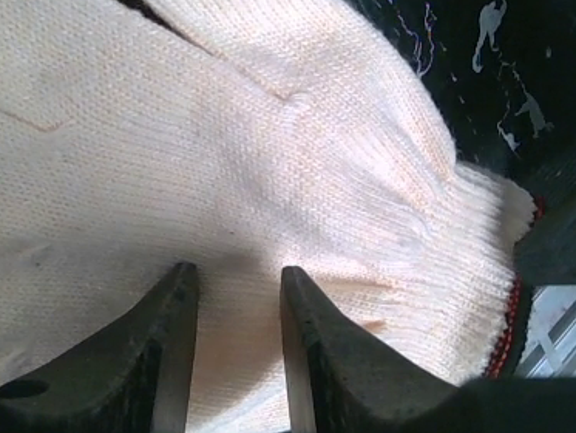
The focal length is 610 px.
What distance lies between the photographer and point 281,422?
16.7cm

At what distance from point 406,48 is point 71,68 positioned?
9.4cm

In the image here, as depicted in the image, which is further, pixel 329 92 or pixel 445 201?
pixel 445 201

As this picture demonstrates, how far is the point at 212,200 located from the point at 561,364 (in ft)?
0.610

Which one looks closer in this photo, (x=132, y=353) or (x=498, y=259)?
(x=132, y=353)

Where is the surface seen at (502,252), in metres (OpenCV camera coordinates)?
(0.063, 0.011, 0.185)

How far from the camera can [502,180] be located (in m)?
0.188

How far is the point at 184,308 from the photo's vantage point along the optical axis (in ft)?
0.390

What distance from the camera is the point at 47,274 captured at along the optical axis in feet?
0.426

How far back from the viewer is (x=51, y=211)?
0.411 feet

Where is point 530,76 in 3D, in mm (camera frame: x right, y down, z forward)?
(78, -46, 201)

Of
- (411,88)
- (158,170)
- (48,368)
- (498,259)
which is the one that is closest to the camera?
(48,368)

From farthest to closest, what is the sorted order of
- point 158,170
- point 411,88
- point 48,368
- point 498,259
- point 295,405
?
point 498,259 > point 411,88 > point 158,170 > point 295,405 > point 48,368

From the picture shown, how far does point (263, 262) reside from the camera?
0.151 m

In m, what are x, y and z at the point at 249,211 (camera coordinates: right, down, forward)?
(-0.009, -0.001, 0.146)

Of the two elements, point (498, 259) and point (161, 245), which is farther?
point (498, 259)

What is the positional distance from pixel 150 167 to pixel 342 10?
5.8cm

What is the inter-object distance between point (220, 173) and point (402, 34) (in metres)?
0.068

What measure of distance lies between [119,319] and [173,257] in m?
0.040

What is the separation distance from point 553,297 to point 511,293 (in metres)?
0.068

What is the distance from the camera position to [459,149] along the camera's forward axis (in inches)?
7.59

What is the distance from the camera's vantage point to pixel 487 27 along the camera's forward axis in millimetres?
185

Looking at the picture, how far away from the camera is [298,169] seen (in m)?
0.146
